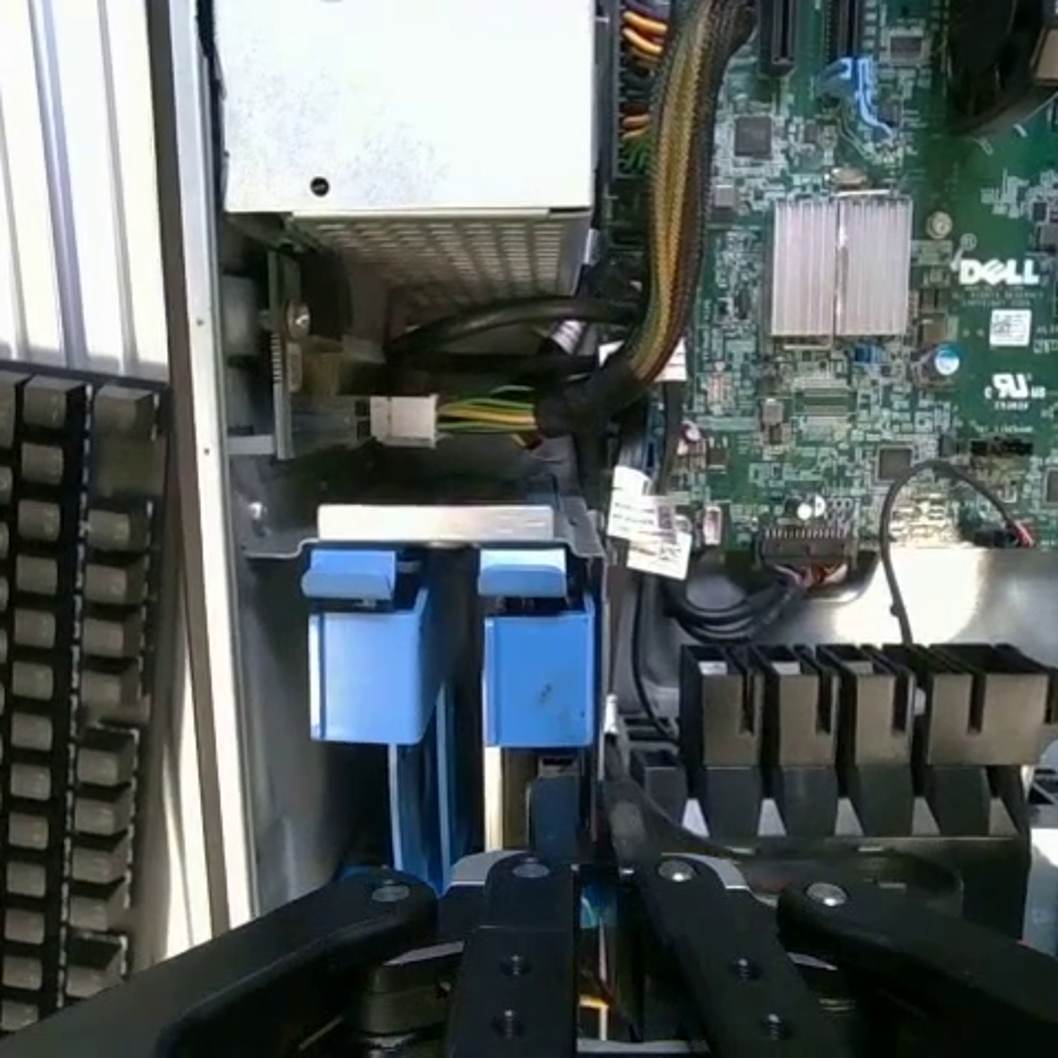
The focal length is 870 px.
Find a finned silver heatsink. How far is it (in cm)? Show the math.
Location: (840, 252)
Endpoints: (770, 266), (909, 266)
Size in the image = 909 - 770 = 139 px
Real size ~ 4.4 cm
Depth = focal length * real size / size in the image = 870 * 4.4 / 139 = 27.5 cm
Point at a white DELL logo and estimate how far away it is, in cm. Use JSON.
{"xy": [977, 274], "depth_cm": 28.5}
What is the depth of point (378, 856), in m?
0.241
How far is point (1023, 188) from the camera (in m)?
0.280
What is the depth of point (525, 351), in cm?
30.5
